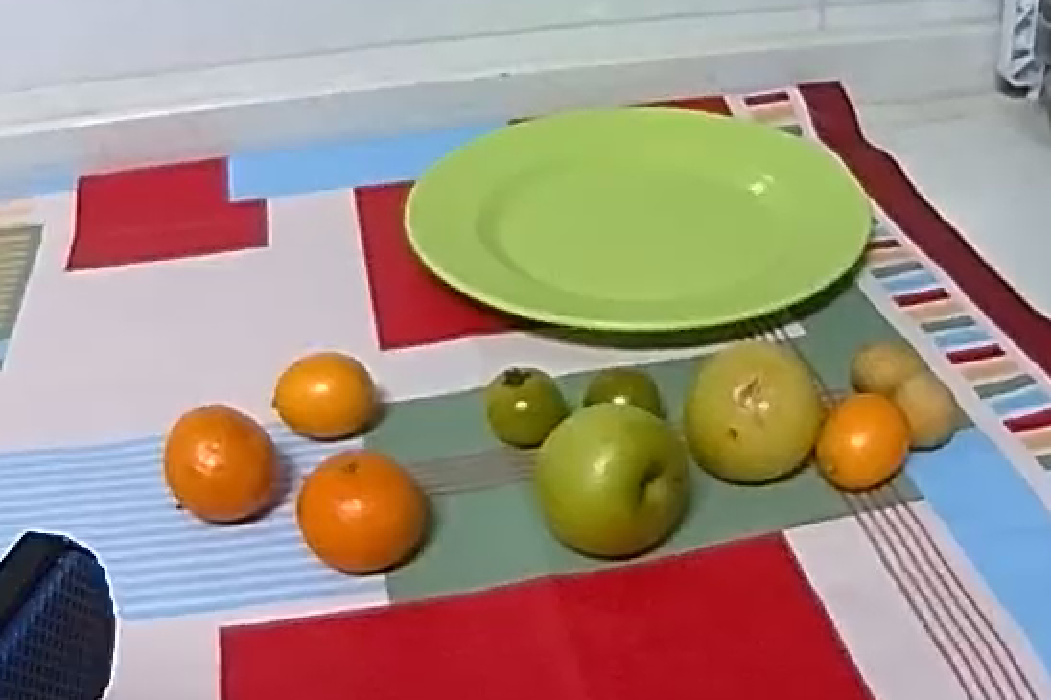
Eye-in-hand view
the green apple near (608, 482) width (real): 4.9 centimeters
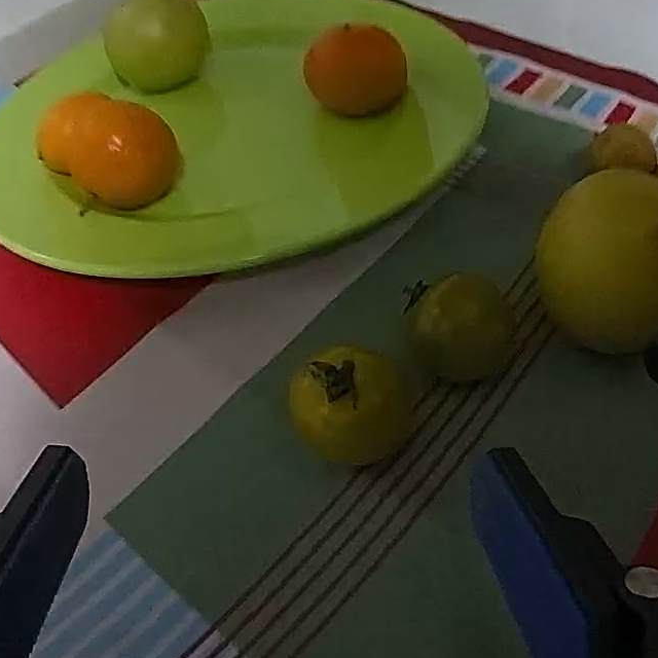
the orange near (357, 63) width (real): 4.1 centimeters
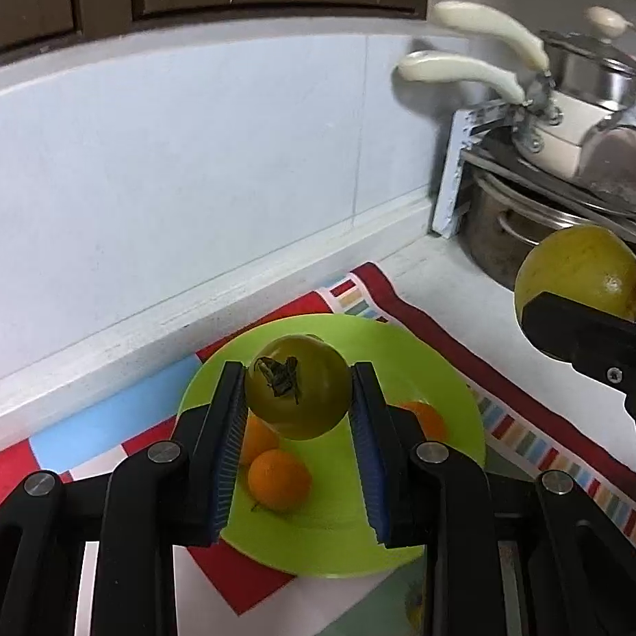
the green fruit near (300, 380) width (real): 2.8 centimeters
